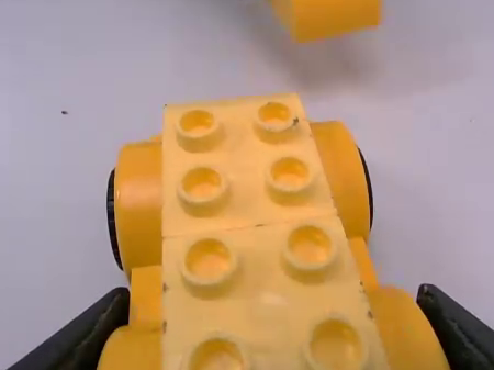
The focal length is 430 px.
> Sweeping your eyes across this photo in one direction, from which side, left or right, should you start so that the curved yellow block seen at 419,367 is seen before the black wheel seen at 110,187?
right
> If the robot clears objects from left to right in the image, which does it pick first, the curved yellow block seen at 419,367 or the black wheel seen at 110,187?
the black wheel
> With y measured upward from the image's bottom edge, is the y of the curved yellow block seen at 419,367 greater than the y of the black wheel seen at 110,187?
no
